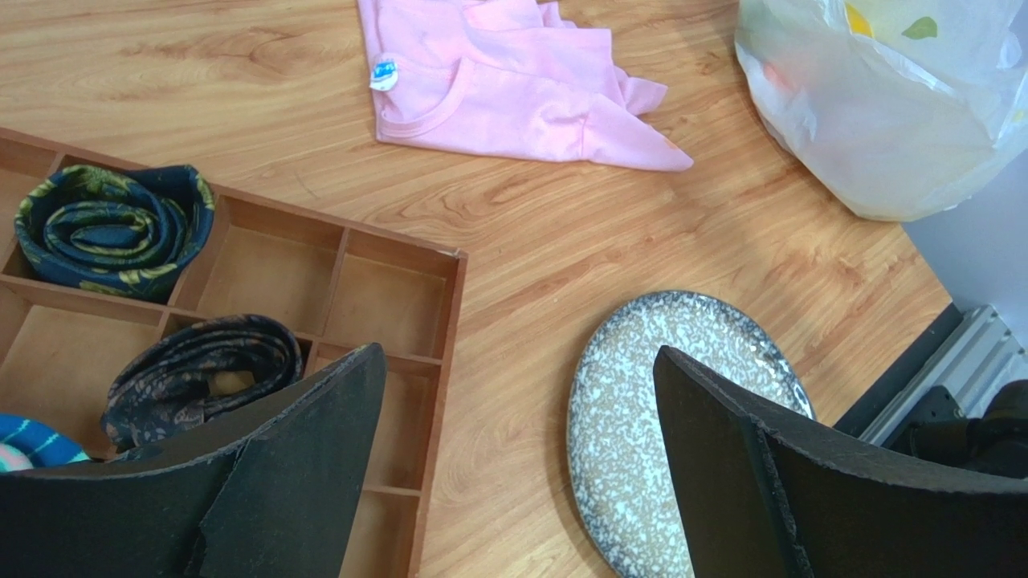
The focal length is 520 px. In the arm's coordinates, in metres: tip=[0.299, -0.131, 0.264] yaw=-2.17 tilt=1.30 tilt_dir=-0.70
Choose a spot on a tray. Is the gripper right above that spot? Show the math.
Tray: at (358, 283)
Where the gripper would land: (395, 453)
Gap right in the picture ≈ -0.041 m
Gap up in the picture ≈ 0.122 m
Picture right, in the arm's axes = (cos(yaw), sin(yaw)) = (cos(-2.17), sin(-2.17)) = (-0.564, -0.826)
Picture up, in the arm's axes = (-sin(yaw), cos(yaw)) = (0.826, -0.564)
Move = gap right × picture right + gap up × picture up = -0.041 × (-0.564, -0.826) + 0.122 × (0.826, -0.564) = (0.124, -0.035) m
Target = tip + move = (0.299, -0.131) + (0.124, -0.035) = (0.423, -0.166) m
Length of the move = √(0.124² + (-0.035)²) = 0.129 m
Lined up (within 0.02 m)? 0.129 ≥ 0.02, so no
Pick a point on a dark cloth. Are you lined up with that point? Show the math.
Dark cloth: at (162, 402)
Where the gripper would land: (395, 453)
Gap right in the picture ≈ -0.134 m
Gap up in the picture ≈ 0.013 m
Picture right, in the arm's axes = (cos(yaw), sin(yaw)) = (cos(-2.17), sin(-2.17)) = (-0.564, -0.826)
Picture up, in the arm's axes = (-sin(yaw), cos(yaw)) = (0.826, -0.564)
Move = gap right × picture right + gap up × picture up = -0.134 × (-0.564, -0.826) + 0.013 × (0.826, -0.564) = (0.086, 0.103) m
Target = tip + move = (0.299, -0.131) + (0.086, 0.103) = (0.385, -0.028) m
Length of the move = √(0.086² + 0.103²) = 0.134 m
Lined up (within 0.02 m)? 0.134 ≥ 0.02, so no
